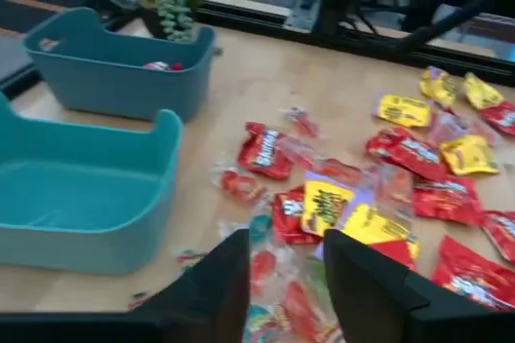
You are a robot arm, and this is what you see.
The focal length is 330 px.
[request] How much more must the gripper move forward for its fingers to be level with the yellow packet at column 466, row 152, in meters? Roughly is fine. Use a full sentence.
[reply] In the pointing direction, the distance still to close between the jaws and the yellow packet at column 466, row 152 is 0.31 m.
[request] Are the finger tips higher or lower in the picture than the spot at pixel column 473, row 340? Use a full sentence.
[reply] The finger tips are higher in the picture.
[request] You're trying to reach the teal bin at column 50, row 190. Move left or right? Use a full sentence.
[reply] Compared with the jaws, the teal bin at column 50, row 190 is off to the left.
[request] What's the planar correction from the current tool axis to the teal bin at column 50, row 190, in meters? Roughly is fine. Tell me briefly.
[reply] The gripper should go 0.21 m left and 0.06 m down.
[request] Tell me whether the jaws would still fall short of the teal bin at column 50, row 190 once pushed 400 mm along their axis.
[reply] no
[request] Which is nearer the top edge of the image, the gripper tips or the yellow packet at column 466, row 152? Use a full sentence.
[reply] The yellow packet at column 466, row 152 is nearer the top of the image than the gripper tips.
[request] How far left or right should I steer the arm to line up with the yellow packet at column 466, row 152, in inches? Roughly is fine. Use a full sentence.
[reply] The horizontal offset in the image from the tool tip to the yellow packet at column 466, row 152 is 10 in right.
